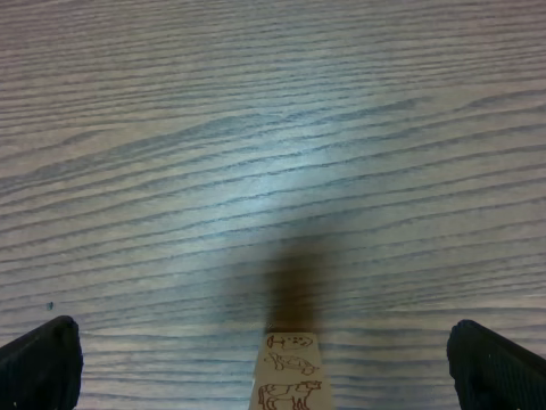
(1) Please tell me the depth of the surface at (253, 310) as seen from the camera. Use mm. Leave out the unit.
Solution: 213
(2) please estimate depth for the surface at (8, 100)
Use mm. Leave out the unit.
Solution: 224
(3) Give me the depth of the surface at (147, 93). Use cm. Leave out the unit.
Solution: 22.0
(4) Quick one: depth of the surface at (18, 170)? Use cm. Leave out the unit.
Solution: 22.3
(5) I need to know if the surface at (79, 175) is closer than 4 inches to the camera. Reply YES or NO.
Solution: NO
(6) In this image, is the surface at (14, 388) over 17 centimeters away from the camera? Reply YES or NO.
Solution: NO
